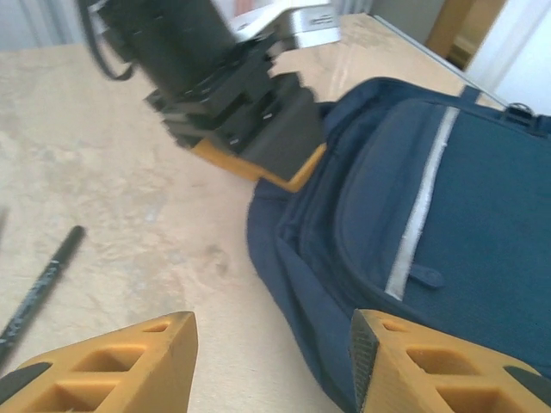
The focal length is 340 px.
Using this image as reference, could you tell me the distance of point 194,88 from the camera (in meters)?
0.182

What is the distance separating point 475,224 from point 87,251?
295mm

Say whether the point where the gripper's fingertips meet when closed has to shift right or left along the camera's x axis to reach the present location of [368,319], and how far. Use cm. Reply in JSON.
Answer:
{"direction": "right", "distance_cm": 2.3}

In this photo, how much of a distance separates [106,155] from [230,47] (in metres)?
0.210

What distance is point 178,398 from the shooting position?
0.259 ft

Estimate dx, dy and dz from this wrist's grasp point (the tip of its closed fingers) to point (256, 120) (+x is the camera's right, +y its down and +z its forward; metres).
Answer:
(-0.010, -0.080, 0.093)

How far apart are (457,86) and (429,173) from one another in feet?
1.037

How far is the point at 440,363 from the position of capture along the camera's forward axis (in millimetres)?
72

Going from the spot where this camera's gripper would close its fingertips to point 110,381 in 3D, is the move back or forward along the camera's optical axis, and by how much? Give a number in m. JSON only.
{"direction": "back", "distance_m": 0.035}

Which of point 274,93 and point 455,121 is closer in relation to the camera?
point 274,93

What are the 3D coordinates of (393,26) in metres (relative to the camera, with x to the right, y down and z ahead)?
(0.222, -0.332, 0.626)

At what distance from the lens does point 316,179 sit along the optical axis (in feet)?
0.871

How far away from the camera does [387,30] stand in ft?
1.997

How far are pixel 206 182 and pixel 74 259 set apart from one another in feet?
0.419

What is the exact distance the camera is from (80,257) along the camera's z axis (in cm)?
26.3

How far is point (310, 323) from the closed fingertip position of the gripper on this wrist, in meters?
0.136

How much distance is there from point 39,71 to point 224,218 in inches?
12.71

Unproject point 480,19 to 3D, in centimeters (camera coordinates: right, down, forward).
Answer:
(34.9, -31.2, 56.6)

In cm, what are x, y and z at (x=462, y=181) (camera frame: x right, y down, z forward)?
(15.2, -1.8, 27.1)

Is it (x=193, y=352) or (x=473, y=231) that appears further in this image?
(x=473, y=231)

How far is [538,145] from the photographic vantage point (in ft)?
1.022

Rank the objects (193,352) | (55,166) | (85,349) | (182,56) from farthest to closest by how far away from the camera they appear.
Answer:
(55,166) → (182,56) → (193,352) → (85,349)

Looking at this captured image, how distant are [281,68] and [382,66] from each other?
16.0cm

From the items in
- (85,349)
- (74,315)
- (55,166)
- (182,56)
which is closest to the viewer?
(85,349)

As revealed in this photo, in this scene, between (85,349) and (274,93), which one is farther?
(274,93)

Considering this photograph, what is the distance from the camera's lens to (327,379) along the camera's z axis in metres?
0.209

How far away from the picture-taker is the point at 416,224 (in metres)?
0.236
